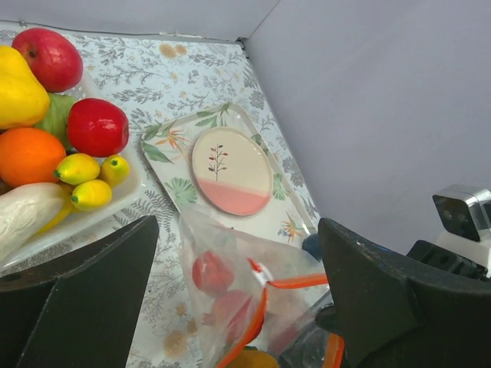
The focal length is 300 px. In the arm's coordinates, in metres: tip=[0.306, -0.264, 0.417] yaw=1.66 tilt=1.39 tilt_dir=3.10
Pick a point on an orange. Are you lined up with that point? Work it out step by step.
Orange: at (31, 152)
Spot straight below the gripper: (76, 297)
Offset right in the picture ≈ -0.105 m
Offset up in the picture ≈ 0.132 m
Picture right, in the arm's axes = (cos(yaw), sin(yaw)) = (cos(1.66), sin(1.66)) = (-0.089, 0.996)
Picture up, in the arm's axes = (-sin(yaw), cos(yaw)) = (-0.996, -0.089)
Move = offset right * picture right + offset up * picture up = -0.105 * (-0.089, 0.996) + 0.132 * (-0.996, -0.089) = (-0.122, -0.116) m
Goal = tip + move = (0.306, -0.264) + (-0.122, -0.116) = (0.184, -0.380) m
Length of the move = sqrt((-0.122)^2 + (-0.116)^2) = 0.168 m
Lined up (within 0.02 m)? 0.168 >= 0.02, so no
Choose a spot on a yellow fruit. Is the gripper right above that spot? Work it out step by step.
Yellow fruit: at (24, 99)
Spot straight below the gripper: (76, 297)
Offset right in the picture ≈ -0.126 m
Offset up in the picture ≈ 0.177 m
Picture right, in the arm's axes = (cos(yaw), sin(yaw)) = (cos(1.66), sin(1.66)) = (-0.089, 0.996)
Picture up, in the arm's axes = (-sin(yaw), cos(yaw)) = (-0.996, -0.089)
Move = offset right * picture right + offset up * picture up = -0.126 * (-0.089, 0.996) + 0.177 * (-0.996, -0.089) = (-0.165, -0.141) m
Goal = tip + move = (0.306, -0.264) + (-0.165, -0.141) = (0.141, -0.405) m
Length of the move = sqrt((-0.165)^2 + (-0.141)^2) = 0.217 m
Lined up (within 0.02 m)? 0.217 >= 0.02, so no
